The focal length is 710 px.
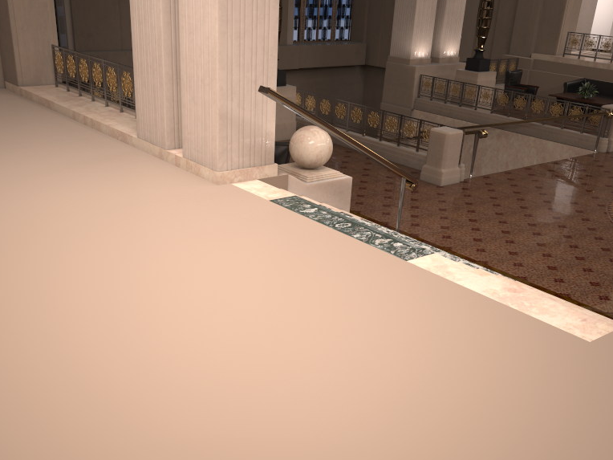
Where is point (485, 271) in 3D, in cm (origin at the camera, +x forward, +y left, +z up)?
(609, -153, -36)

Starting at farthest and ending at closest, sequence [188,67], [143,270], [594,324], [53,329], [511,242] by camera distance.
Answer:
[511,242] > [188,67] > [143,270] > [594,324] > [53,329]

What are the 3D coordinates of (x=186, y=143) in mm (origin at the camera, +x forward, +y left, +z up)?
(7560, 1254, 891)

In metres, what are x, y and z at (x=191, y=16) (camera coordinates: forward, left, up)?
(7.05, 1.10, 2.00)

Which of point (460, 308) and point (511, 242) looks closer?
point (460, 308)

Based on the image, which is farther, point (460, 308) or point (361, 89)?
point (361, 89)

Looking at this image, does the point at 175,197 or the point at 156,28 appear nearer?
the point at 175,197

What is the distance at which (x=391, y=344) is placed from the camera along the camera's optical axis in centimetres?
418

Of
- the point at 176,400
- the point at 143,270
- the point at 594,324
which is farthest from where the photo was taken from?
the point at 143,270

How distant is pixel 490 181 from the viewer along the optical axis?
38.4 feet

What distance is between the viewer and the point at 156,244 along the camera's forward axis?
5.55 meters

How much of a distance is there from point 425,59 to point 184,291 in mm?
14380

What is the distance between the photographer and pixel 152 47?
7.75 metres

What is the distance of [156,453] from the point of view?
307 cm

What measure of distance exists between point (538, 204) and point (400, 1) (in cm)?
862

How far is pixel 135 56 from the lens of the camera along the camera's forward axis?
8.10 m

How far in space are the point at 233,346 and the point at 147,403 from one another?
2.42 ft

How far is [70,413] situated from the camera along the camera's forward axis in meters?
3.33

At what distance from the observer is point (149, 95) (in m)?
8.00

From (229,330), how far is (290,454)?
1265 mm

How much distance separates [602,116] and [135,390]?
12407 mm

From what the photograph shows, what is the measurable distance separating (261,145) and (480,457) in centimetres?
482

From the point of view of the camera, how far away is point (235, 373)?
148 inches
